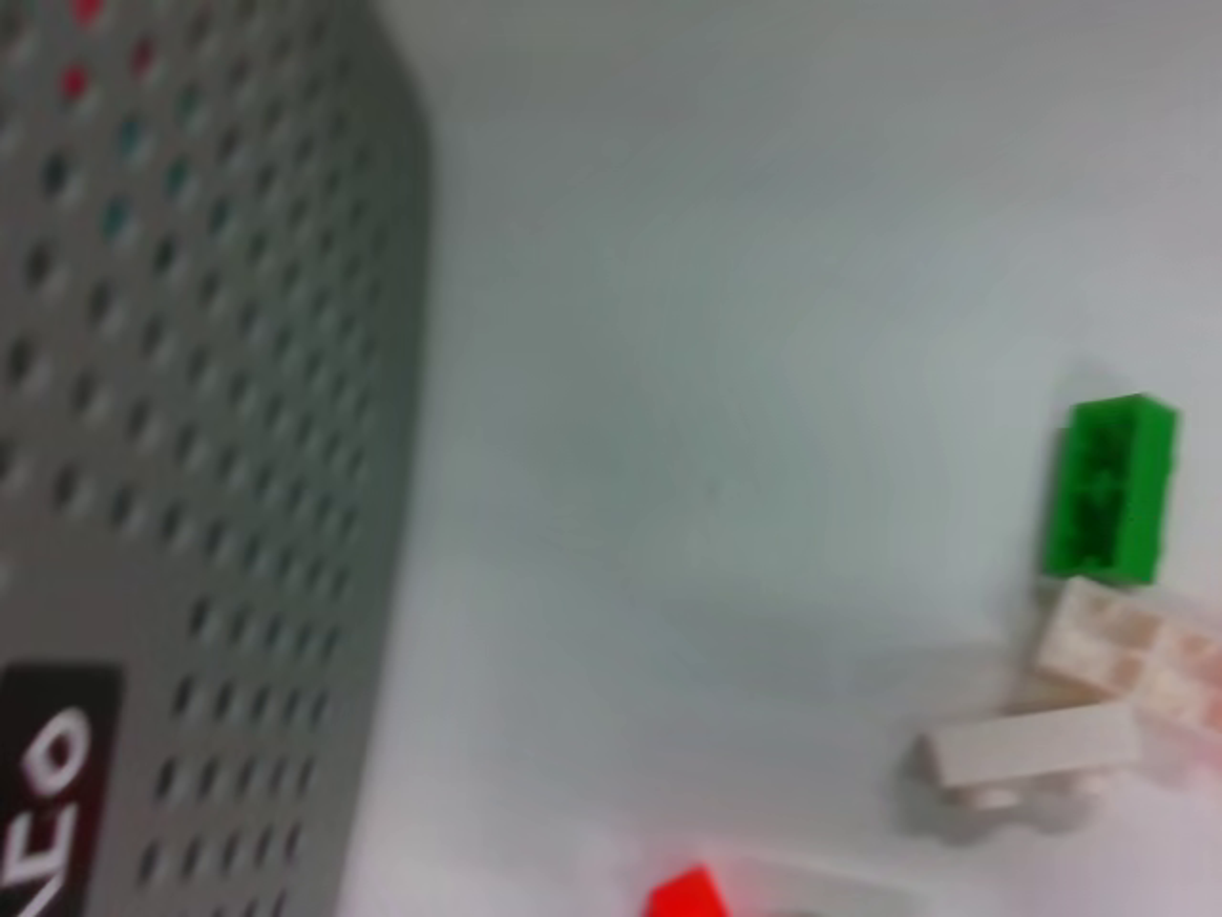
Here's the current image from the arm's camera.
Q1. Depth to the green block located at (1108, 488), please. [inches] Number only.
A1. 7.9

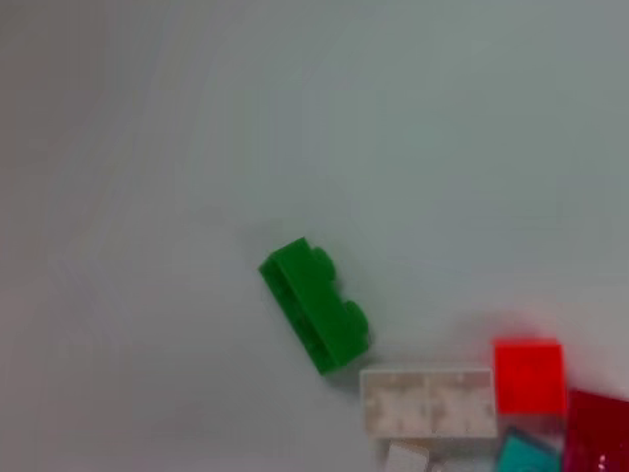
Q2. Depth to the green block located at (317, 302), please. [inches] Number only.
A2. 7.6

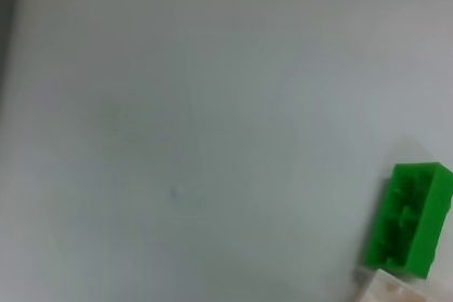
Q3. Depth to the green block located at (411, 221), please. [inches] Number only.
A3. 7.4

